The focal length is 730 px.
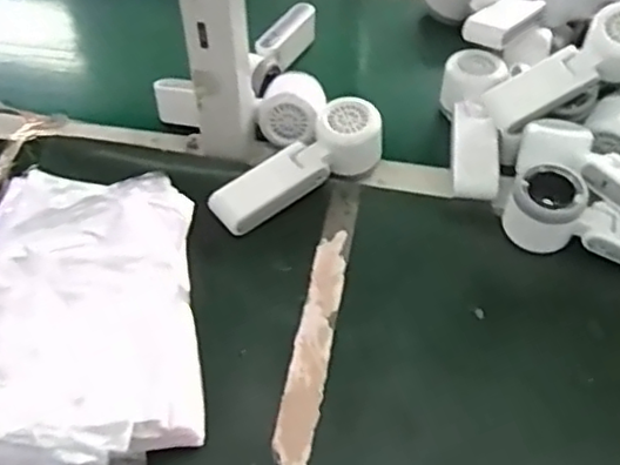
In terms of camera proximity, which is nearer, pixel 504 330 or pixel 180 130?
pixel 504 330

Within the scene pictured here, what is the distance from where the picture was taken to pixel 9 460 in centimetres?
46.2

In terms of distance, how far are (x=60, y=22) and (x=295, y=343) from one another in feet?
5.984

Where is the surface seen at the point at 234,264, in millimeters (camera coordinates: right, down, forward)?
(-63, 27, 605)

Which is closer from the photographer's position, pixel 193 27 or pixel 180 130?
pixel 193 27

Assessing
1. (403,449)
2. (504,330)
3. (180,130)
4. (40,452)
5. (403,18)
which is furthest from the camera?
(403,18)

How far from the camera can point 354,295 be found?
0.588 m

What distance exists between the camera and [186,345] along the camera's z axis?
51.9 cm

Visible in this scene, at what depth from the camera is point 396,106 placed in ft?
2.603

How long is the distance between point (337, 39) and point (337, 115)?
26.2 cm

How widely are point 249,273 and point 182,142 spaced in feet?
0.562

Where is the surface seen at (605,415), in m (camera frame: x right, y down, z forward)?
(0.210, 0.130, 0.518)

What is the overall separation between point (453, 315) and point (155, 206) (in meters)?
0.251

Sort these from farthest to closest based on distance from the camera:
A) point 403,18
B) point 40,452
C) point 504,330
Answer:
point 403,18
point 504,330
point 40,452

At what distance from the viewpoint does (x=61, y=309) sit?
516 millimetres

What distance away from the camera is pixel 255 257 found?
1.990 feet

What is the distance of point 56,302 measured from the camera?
518 mm

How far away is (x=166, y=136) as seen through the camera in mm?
703

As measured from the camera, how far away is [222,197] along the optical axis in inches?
24.39

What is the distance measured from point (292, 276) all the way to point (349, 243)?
0.060m

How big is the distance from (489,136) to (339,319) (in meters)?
0.232

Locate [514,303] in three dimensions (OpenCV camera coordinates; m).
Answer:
(0.163, 0.057, 0.581)

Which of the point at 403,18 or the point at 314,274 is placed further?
the point at 403,18
